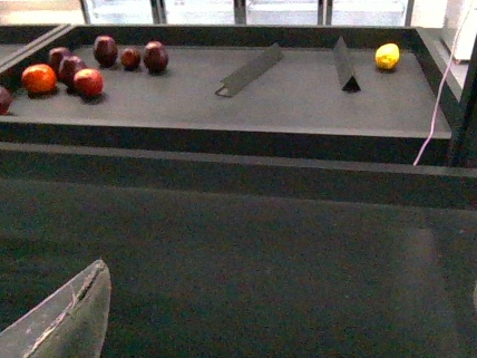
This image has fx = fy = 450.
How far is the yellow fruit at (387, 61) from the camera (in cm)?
135.0
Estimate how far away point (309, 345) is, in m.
0.547
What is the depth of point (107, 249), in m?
0.696
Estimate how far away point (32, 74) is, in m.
1.208
